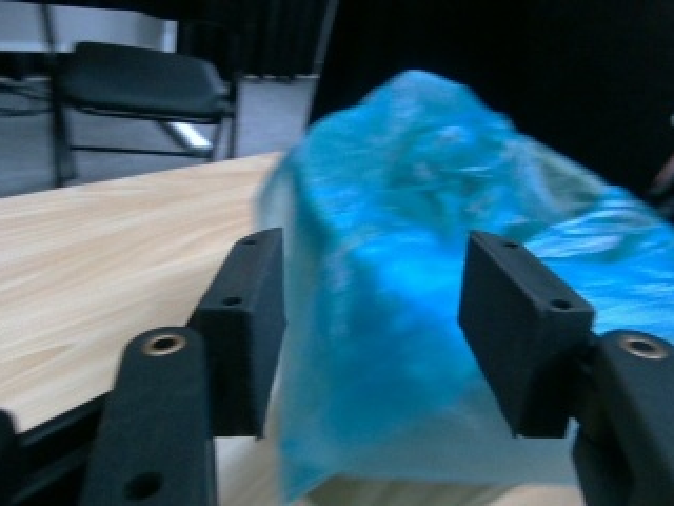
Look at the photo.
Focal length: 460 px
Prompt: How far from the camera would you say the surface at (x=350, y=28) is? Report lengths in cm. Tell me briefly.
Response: It's about 144.7 centimetres away.

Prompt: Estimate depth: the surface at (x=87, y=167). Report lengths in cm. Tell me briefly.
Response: Roughly 150.0 centimetres from the viewpoint.

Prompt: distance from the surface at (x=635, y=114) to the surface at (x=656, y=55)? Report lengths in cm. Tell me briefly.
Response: I'd say 12.4 centimetres.

